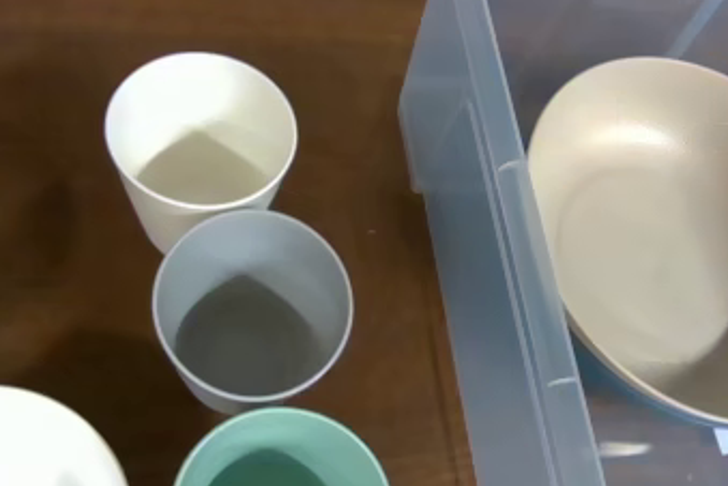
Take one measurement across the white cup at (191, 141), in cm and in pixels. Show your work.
Actual size ≈ 8.5 cm
Opposite edges: (120, 172), (286, 101)
Apparent size = √((286 - 120)² + (172 - 101)²) = 181 px
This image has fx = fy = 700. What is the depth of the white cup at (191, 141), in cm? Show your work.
Depth = focal length × actual size / apparent size = 700 × 8.5 / 181 = 32.9 cm
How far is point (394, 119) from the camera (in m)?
0.415
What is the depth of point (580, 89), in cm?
35.8
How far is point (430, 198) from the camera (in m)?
0.379
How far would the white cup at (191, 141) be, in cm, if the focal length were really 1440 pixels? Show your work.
Depth = focal length × actual size / apparent size = 1440 × 8.5 / 181 = 67.6 cm
